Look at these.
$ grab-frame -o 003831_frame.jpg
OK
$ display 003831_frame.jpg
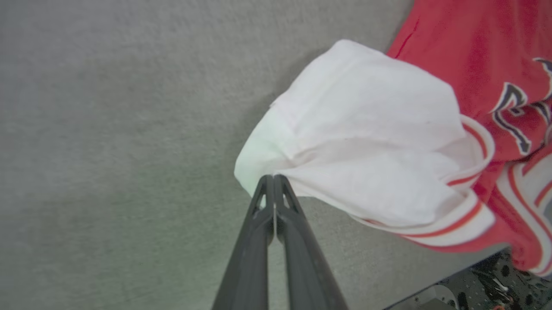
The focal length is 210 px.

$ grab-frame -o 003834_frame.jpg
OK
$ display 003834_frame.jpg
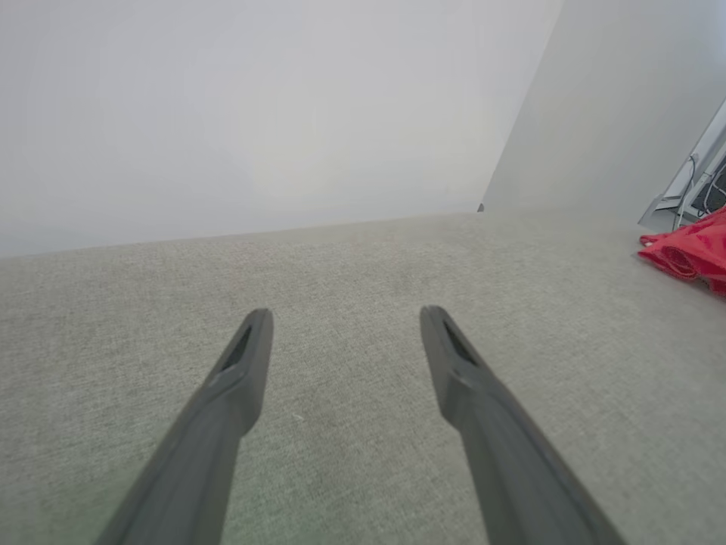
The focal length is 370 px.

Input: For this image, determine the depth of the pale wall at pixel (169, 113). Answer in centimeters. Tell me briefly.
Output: About 36.3 centimeters from the camera.
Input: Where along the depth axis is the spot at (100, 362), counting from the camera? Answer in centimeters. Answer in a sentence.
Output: It's roughly 17.3 centimeters from the lens.
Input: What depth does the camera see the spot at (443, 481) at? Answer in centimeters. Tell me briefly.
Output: Roughly 15.9 centimeters from the viewpoint.
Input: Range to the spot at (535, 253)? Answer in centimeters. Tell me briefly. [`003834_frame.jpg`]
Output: Estimated at 36.4 centimeters.
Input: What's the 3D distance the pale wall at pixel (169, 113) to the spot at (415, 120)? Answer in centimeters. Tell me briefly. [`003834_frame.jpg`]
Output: Roughly 32.6 centimeters.
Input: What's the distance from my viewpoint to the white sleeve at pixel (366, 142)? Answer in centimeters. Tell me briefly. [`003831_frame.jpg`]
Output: Close to 14.7 centimeters.
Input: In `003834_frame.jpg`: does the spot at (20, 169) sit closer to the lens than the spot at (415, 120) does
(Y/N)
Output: Y
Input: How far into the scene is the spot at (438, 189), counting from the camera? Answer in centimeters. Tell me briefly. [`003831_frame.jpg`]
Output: About 14.9 centimeters.
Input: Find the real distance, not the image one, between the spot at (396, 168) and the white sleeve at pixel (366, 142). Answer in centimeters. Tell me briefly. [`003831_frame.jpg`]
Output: Approximately 2.8 centimeters.
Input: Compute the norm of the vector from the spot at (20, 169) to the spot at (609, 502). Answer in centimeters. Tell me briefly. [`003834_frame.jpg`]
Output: Estimated: 50.6 centimeters.
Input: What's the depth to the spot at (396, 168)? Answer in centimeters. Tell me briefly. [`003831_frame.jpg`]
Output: Maybe 14.5 centimeters.
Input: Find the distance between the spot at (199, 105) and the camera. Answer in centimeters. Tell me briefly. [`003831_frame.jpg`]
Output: Looks like 14.3 centimeters.
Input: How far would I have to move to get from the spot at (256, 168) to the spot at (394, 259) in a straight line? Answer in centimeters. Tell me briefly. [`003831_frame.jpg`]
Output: Estimated: 13.7 centimeters.
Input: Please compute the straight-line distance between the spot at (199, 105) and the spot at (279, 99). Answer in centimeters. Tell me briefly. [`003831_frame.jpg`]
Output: roughly 5.5 centimeters
